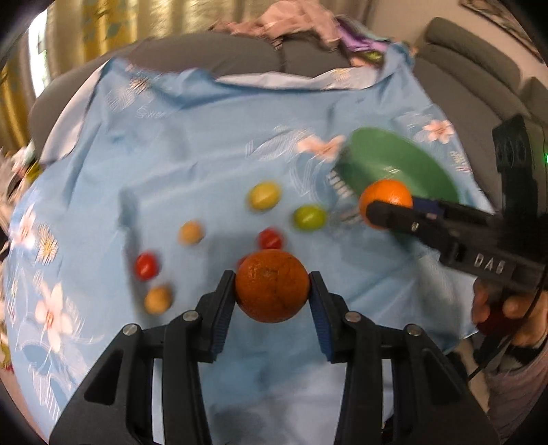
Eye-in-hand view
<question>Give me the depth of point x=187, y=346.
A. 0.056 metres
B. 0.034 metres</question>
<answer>A. 0.056 metres</answer>
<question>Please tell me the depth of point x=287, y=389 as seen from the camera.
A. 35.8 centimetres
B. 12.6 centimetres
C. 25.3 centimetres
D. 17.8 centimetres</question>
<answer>B. 12.6 centimetres</answer>
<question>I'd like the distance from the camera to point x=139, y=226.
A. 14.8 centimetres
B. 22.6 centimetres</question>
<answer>B. 22.6 centimetres</answer>
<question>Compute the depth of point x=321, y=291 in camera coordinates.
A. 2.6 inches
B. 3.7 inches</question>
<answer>B. 3.7 inches</answer>
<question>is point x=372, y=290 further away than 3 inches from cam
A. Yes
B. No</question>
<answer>A. Yes</answer>
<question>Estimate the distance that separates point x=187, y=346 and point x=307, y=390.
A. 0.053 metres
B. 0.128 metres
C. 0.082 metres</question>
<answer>B. 0.128 metres</answer>
